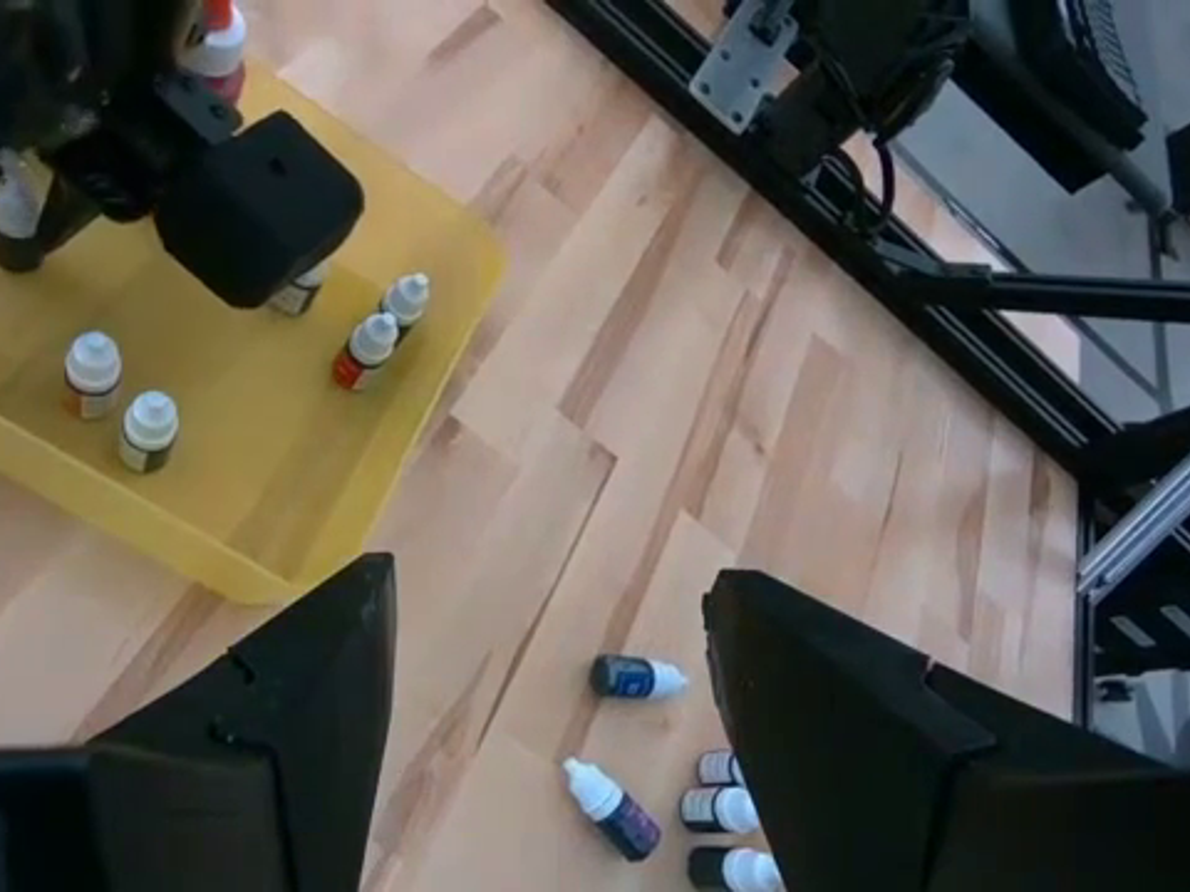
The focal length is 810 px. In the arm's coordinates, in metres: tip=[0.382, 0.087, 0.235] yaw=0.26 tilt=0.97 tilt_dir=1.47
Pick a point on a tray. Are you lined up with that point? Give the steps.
Tray: at (318, 472)
Going straight down, the gripper lands at: (227, 794)
Gap right in the image ≈ 0.016 m
Gap up in the image ≈ 0.128 m
Image right, in the arm's axes = (cos(yaw), sin(yaw)) = (cos(0.26), sin(0.26)) = (0.966, 0.257)
Image up, in the arm's axes = (-sin(yaw), cos(yaw)) = (-0.257, 0.966)
Move = gap right × image right + gap up × image up = 0.016 × (0.966, 0.257) + 0.128 × (-0.257, 0.966) = (-0.017, 0.128) m
Target = tip + move = (0.382, 0.087) + (-0.017, 0.128) = (0.365, 0.215) m
Length of the move = √((-0.017)² + 0.128²) = 0.129 m
Lined up (within 0.02 m)? 0.129 ≥ 0.02, so no
